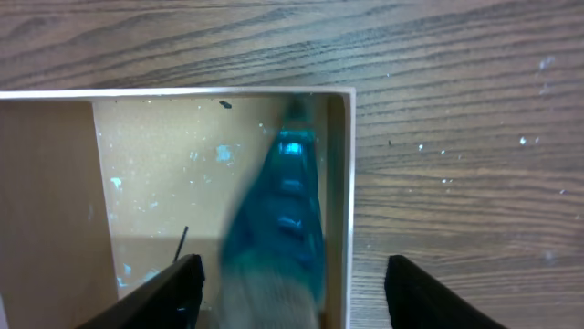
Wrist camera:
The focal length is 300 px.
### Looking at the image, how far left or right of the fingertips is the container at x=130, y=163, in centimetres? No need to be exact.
left by 13

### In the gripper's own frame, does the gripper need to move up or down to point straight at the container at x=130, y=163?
down

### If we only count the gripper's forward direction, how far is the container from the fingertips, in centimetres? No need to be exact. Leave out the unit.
14

